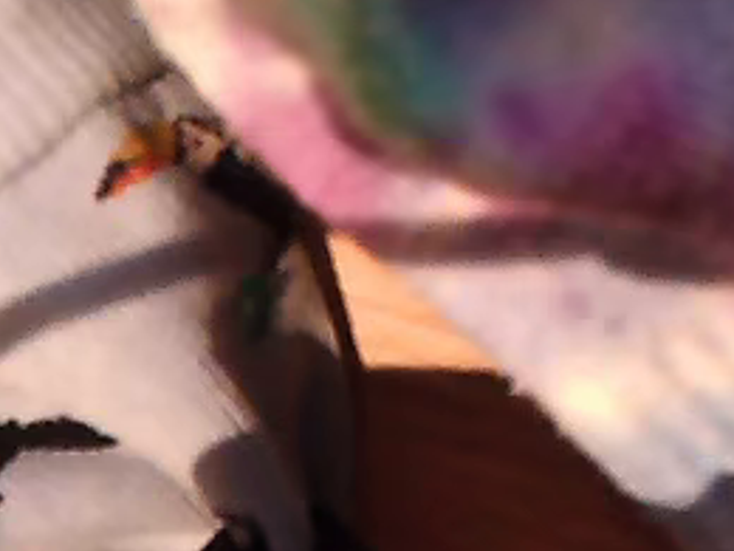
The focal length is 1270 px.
Does the point at (636,377) lie beyond 20 centimeters of the camera? True or false?
False

Does the point at (139,176) lie beyond 6 centimeters of the camera? True or false?
True

Does the point at (275,493) lie beyond 8.6 centimeters of the camera? True or false?
True

Does the point at (455,357) lie beyond 6 centimeters of the camera? True or false?
True

Does the point at (46,108) lie beyond 18 centimeters of the camera? True or false?
False

Does the point at (323,159) lie beyond 20 centimeters of the camera? True or false?
False

